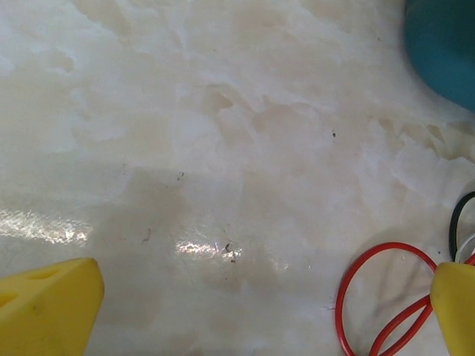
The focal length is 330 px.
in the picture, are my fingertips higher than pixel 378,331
Yes
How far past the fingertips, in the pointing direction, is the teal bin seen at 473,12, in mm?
Around 93 mm
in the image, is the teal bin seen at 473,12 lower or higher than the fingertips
Higher
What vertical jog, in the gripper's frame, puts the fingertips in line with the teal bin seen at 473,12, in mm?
65 mm up
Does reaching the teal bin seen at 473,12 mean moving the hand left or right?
Right
